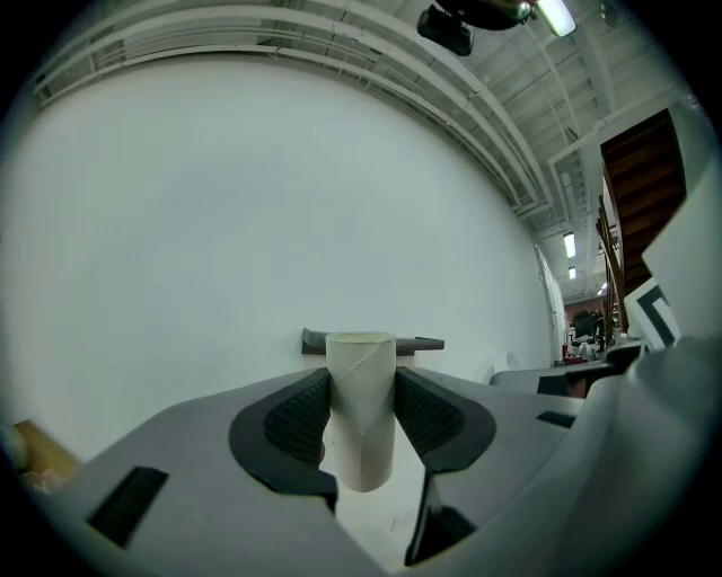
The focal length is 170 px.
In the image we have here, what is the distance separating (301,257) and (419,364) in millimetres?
391

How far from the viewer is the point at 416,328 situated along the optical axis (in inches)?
17.13

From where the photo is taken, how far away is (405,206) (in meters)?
0.538

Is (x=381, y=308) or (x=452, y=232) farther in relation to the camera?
(x=452, y=232)

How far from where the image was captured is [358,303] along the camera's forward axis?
1.228ft

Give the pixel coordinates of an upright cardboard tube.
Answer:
(361, 452)

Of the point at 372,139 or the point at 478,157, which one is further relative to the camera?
the point at 478,157

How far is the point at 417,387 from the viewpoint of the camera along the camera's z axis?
6.6 centimetres

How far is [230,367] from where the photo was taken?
0.237 m

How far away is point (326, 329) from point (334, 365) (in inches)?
10.07

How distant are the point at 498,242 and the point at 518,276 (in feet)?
1.175

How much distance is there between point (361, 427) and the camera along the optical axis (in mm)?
74

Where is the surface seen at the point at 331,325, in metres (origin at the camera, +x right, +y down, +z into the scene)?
(-0.057, 0.077, 0.335)

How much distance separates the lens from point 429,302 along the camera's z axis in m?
0.478

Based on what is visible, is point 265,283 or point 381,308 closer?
point 265,283

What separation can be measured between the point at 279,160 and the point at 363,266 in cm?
36.8

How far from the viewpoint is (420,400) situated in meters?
0.063

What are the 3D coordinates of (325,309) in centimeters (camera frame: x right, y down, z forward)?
(-6.9, 4.5, 33.8)
